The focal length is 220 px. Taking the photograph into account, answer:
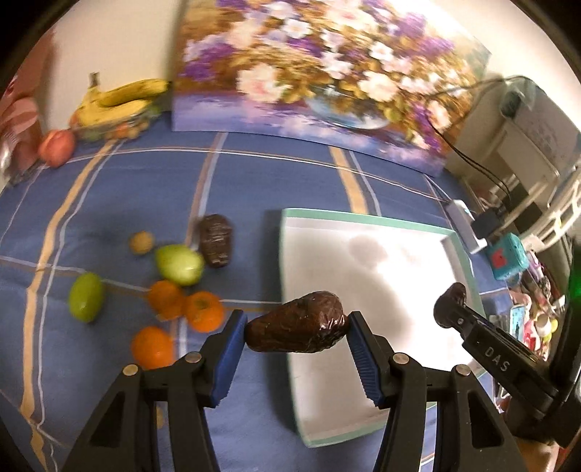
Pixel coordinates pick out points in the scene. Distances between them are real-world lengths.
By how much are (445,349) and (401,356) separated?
0.227 m

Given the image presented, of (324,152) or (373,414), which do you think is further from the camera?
(324,152)

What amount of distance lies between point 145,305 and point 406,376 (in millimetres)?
214

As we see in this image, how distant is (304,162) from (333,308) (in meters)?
0.278

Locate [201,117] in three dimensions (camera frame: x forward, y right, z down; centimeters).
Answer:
(30.4, -15.8, -23.7)

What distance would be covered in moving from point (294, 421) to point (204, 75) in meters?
0.468

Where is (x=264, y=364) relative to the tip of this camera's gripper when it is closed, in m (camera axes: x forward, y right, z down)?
(0.049, -0.026, 0.062)

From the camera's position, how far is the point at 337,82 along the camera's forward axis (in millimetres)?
286

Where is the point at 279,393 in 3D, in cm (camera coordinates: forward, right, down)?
(16.9, -1.3, 12.1)

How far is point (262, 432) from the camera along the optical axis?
0.481 feet

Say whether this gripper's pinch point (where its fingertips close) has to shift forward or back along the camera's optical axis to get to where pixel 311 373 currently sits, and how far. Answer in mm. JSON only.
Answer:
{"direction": "forward", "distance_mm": 52}

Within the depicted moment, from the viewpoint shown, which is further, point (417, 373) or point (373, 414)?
point (373, 414)

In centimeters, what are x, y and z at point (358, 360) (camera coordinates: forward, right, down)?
(9.4, 3.0, 4.9)

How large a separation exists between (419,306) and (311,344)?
20.6cm

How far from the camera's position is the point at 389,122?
342mm

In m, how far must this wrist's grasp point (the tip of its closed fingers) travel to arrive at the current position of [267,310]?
0.082

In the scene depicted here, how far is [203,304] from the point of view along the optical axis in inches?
6.61

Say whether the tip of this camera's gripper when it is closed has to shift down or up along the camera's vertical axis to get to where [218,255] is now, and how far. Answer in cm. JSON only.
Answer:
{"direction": "up", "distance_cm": 3.5}

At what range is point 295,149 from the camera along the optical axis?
344 mm

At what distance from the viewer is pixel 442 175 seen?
47.7cm

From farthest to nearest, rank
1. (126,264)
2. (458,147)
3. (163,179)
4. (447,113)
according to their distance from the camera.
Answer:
(458,147) → (447,113) → (163,179) → (126,264)

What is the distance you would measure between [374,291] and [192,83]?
41.2 cm

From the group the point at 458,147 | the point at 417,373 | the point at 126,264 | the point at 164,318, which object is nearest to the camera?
the point at 417,373

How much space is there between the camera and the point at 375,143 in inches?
14.86

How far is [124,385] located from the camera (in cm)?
5.2

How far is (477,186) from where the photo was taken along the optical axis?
19.28 inches

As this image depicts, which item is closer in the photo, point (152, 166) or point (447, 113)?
point (152, 166)
